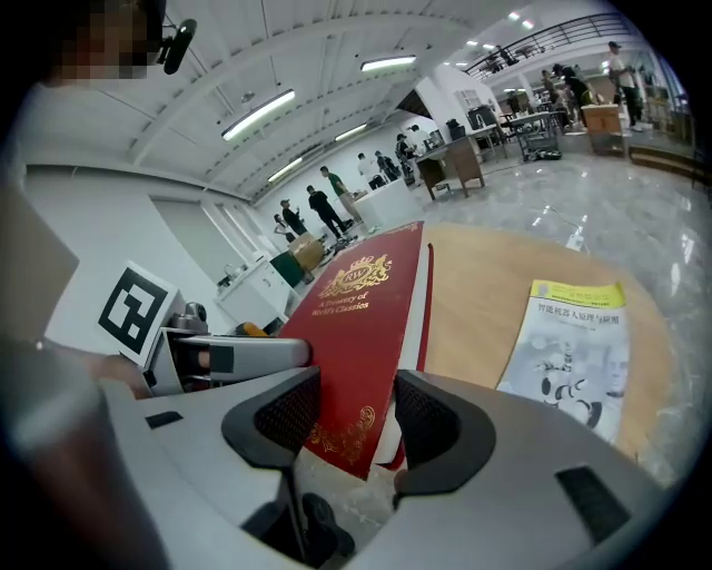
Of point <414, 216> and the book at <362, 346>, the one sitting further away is point <414, 216>.
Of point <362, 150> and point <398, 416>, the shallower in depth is point <398, 416>.
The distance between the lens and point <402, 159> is 4.02 m.
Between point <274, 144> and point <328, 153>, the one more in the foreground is point <274, 144>.
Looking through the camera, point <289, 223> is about 3.79 m away.
